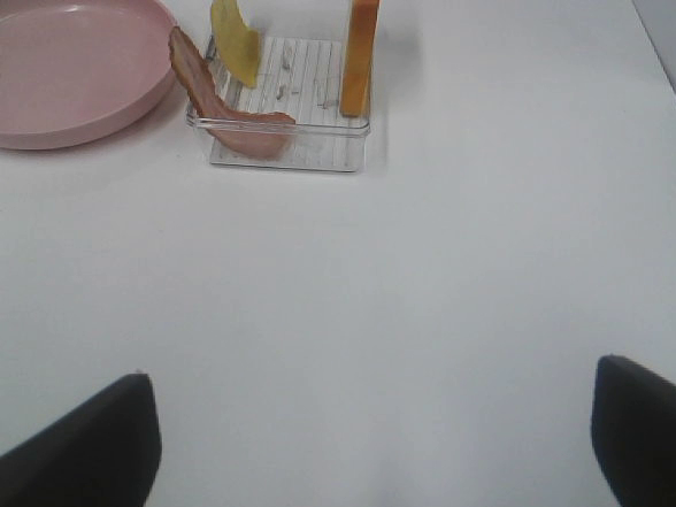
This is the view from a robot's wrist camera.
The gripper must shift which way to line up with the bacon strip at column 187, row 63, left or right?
Looks like left.
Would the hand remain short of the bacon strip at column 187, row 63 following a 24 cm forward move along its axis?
Yes
